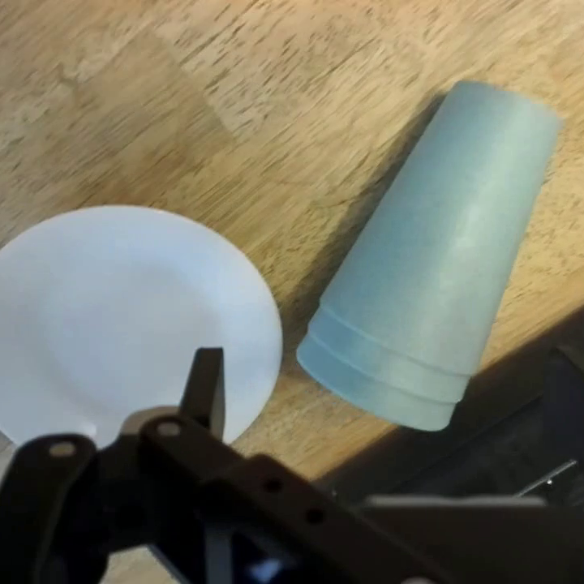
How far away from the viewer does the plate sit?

~32.9 cm

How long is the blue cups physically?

~15.8 cm

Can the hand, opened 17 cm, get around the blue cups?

yep

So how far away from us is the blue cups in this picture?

~27.1 cm

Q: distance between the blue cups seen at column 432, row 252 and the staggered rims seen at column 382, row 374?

~6.0 cm

